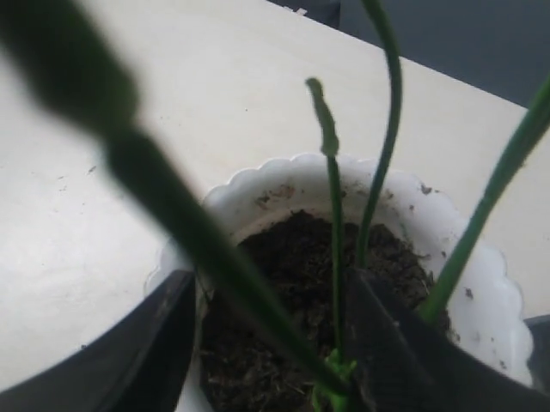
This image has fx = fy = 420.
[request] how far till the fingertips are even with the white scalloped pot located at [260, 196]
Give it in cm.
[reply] 5.8 cm
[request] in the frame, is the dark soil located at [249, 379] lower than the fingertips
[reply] yes
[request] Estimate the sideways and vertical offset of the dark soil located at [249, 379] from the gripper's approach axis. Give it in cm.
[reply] 0.8 cm to the left; 4.4 cm down
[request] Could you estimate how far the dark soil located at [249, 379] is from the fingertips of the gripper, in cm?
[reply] 4.7 cm
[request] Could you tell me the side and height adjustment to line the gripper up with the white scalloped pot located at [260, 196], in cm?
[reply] 0.4 cm to the left; 0.9 cm up
